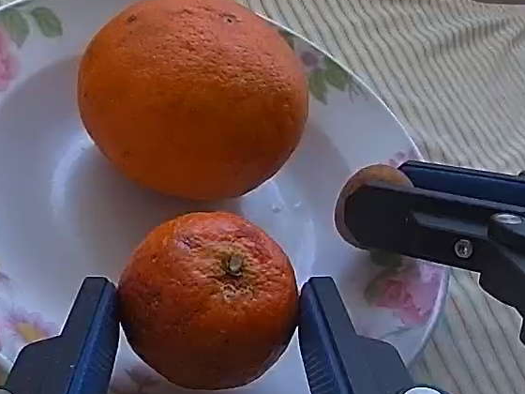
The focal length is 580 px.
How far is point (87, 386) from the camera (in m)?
0.088
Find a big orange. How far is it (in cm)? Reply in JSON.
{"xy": [191, 90], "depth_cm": 15.5}
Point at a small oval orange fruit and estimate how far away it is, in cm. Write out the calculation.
Location: (207, 293)
Edges: (118, 300), (297, 300)
Size in pixels = 297 - 118 = 179 px
Physical size ≈ 3.7 cm
Depth = focal length * physical size / size in pixels = 580 * 3.7 / 179 = 12.0 cm
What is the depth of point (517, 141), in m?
0.310
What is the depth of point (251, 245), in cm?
11.8
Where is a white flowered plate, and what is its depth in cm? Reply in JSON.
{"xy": [14, 208], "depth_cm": 16.8}
